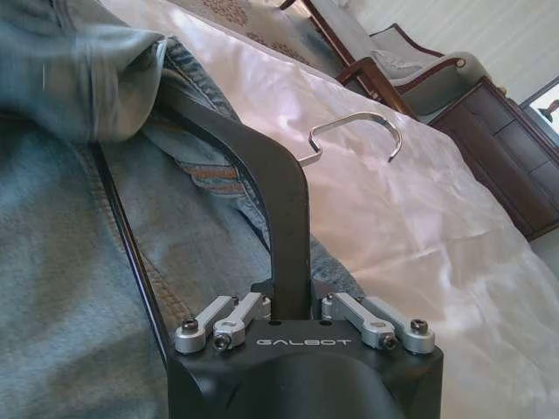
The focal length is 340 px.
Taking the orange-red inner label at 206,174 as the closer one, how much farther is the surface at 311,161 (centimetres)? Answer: 18.1 centimetres
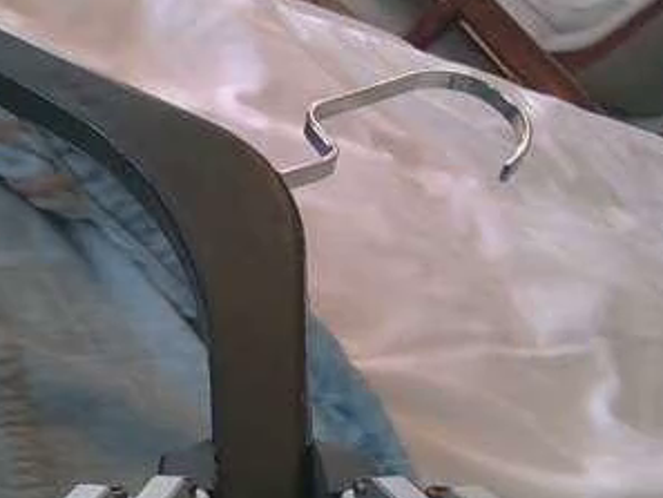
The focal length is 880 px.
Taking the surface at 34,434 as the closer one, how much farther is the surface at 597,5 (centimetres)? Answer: 267.0 centimetres
